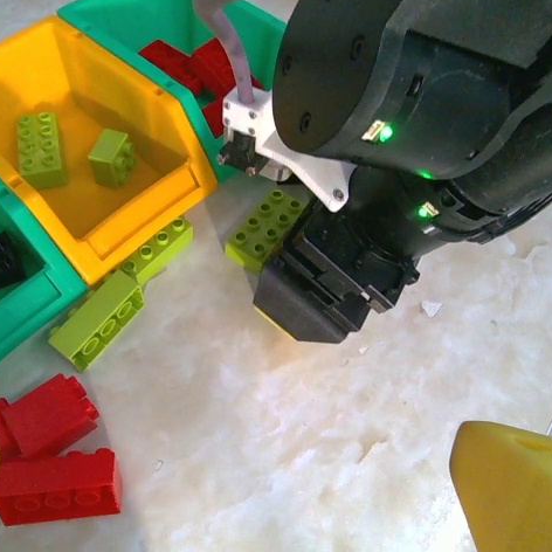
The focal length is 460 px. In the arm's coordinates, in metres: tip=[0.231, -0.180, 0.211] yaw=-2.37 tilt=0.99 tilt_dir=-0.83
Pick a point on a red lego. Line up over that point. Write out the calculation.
Red lego: pixel (71, 487)
Spot straight below the gripper: (204, 509)
Gap right in the picture ≈ -0.069 m
Gap up in the picture ≈ 0.008 m
Picture right, in the arm's axes = (cos(yaw), sin(yaw)) = (cos(-2.37), sin(-2.37)) = (-0.717, -0.697)
Picture up, in the arm's axes = (-sin(yaw), cos(yaw)) = (0.697, -0.717)
Move = gap right · picture right + gap up · picture up = -0.069 · (-0.717, -0.697) + 0.008 · (0.697, -0.717) = (0.055, 0.042) m
New position = tip + move = (0.231, -0.180) + (0.055, 0.042) = (0.286, -0.138) m
Length of the move = √(0.055² + 0.042²) = 0.069 m
Lined up to begin with (within 0.02 m)? 0.069 ≥ 0.02, so no
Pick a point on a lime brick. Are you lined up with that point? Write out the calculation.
Lime brick: pixel (252, 245)
Spot straight below the gripper: (204, 509)
Gap right in the picture ≈ 0.030 m
Gap up in the picture ≈ 0.169 m
Picture right, in the arm's axes = (cos(yaw), sin(yaw)) = (cos(-2.37), sin(-2.37)) = (-0.717, -0.697)
Picture up, in the arm's axes = (-sin(yaw), cos(yaw)) = (0.697, -0.717)
Move = gap right · picture right + gap up · picture up = 0.030 · (-0.717, -0.697) + 0.169 · (0.697, -0.717) = (0.096, -0.142) m
New position = tip + move = (0.231, -0.180) + (0.096, -0.142) = (0.327, -0.322) m
Length of the move = √(0.096² + (-0.142)²) = 0.171 m
Lined up (within 0.02 m)? 0.171 ≥ 0.02, so no
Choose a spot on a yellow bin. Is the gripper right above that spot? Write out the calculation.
Yellow bin: pixel (48, 67)
Spot straight below the gripper: (204, 509)
Gap right in the picture ≈ -0.134 m
Gap up in the picture ≈ 0.311 m
Picture right, in the arm's axes = (cos(yaw), sin(yaw)) = (cos(-2.37), sin(-2.37)) = (-0.717, -0.697)
Picture up, in the arm's axes = (-sin(yaw), cos(yaw)) = (0.697, -0.717)
Move = gap right · picture right + gap up · picture up = -0.134 · (-0.717, -0.697) + 0.311 · (0.697, -0.717) = (0.313, -0.130) m
New position = tip + move = (0.231, -0.180) + (0.313, -0.130) = (0.544, -0.310) m
Length of the move = √(0.313² + (-0.130)²) = 0.339 m
Lined up (within 0.02 m)? 0.339 ≥ 0.02, so no
